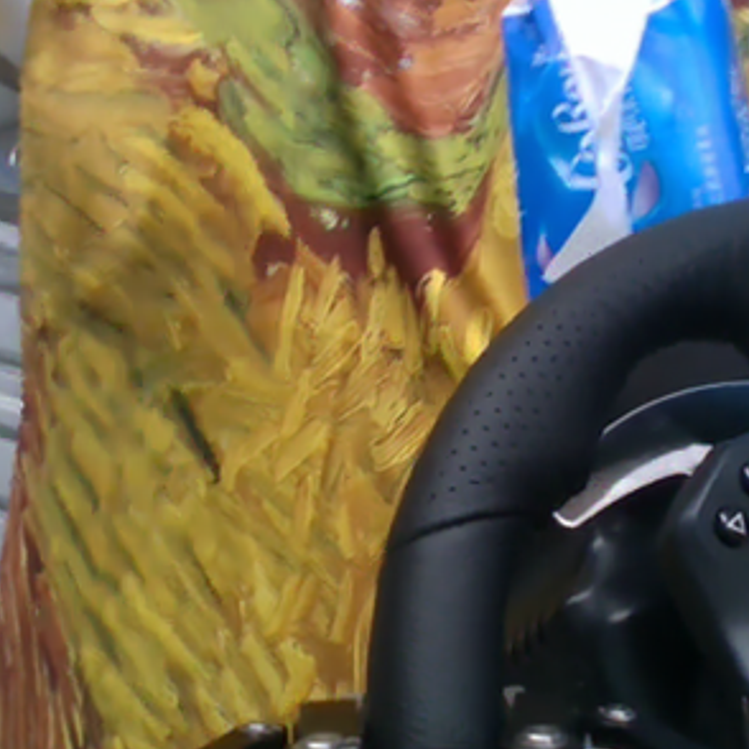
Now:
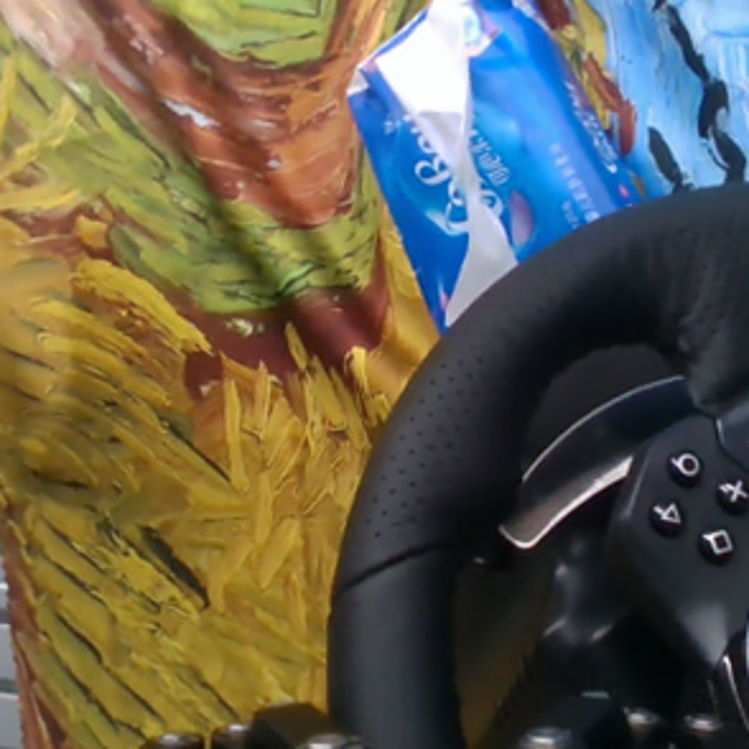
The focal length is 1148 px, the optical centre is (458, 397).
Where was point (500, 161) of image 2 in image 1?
[644, 127]
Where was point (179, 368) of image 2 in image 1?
[252, 241]
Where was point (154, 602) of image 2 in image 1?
[165, 464]
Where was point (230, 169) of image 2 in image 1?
[361, 56]
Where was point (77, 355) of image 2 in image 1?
[154, 199]
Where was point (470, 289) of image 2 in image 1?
[579, 248]
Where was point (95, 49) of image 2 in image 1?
out of view
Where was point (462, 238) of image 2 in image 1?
[585, 194]
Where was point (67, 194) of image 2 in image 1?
[189, 35]
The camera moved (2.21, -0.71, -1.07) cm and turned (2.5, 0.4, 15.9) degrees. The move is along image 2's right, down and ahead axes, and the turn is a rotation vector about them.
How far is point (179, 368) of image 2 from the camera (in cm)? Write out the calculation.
In image 1: (252, 241)
Lens distortion: small
Without the rotation = (252, 241) rotated by (-2.5, -0.4, -15.9) degrees = (217, 354)
Shift in x = 217 - 179 = 38 px
Pixels from centre = 217 - 458 = -241 px
Depth = (focal length * move right - pixels from centre * move ahead) / shift = (1148 * 2.21 - (-241) * (-1.07)) / 38 = (2537.08 - 257.87) / 38 = 2279.21 / 38 = 60.0 cm
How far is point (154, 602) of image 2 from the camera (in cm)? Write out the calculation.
In image 1: (165, 464)
Lens distortion: small
Without the rotation = (165, 464) rotated by (-2.5, -0.4, -15.9) degrees = (192, 593)
Shift in x = 192 - 154 = 38 px
Pixels from centre = 192 - 458 = -266 px
Depth = (focal length * move right - pixels from centre * move ahead) / shift = (1148 * 2.21 - (-266) * (-1.07)) / 38 = (2537.08 - 284.62) / 38 = 2252.46 / 38 = 59.3 cm
